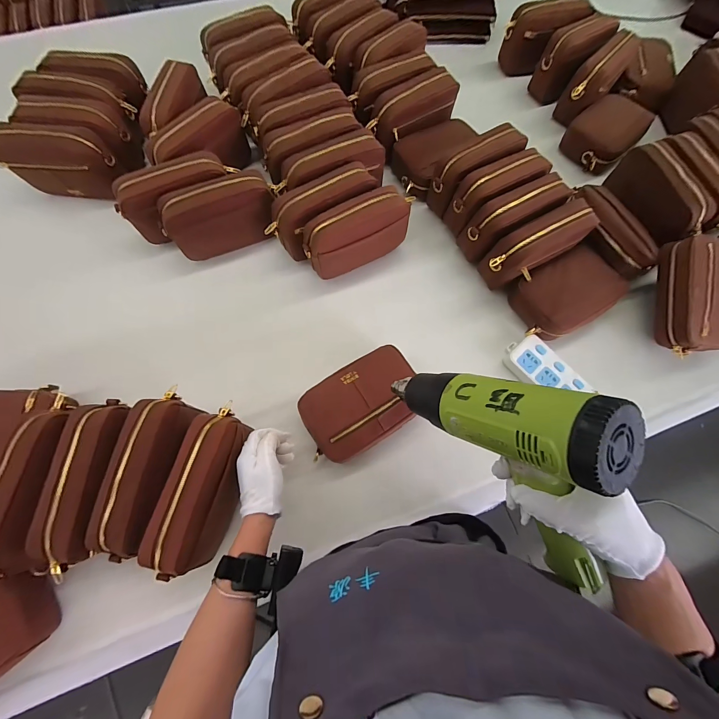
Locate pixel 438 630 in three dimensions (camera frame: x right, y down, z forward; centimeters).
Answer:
(4.8, 16.5, 19.7)

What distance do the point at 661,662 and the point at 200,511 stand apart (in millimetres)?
424

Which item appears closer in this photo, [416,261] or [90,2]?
[416,261]

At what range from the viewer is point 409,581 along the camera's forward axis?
0.232m

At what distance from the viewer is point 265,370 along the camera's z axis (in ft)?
1.971

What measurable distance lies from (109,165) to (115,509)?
60.3 centimetres

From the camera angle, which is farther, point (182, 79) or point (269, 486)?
point (182, 79)

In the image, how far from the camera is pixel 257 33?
661 millimetres

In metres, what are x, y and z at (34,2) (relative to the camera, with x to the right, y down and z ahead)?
(-0.967, -1.061, 0.965)

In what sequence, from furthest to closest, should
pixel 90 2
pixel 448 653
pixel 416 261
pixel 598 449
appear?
pixel 90 2 → pixel 416 261 → pixel 598 449 → pixel 448 653

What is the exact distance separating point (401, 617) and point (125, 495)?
358mm

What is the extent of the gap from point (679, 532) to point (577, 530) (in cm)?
182.1

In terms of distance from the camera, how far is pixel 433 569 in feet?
0.793

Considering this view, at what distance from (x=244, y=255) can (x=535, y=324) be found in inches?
21.81

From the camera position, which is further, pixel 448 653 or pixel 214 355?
pixel 214 355

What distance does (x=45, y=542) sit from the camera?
14.76 inches

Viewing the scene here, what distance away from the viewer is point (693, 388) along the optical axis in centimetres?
54.9

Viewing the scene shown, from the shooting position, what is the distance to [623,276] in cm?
57.0

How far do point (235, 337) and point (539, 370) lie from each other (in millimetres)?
550

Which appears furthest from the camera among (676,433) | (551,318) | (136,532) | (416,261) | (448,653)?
(676,433)

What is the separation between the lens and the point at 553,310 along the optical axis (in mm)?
559

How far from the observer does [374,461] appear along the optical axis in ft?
1.715

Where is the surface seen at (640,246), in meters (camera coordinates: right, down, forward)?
(0.478, -0.192, 0.552)
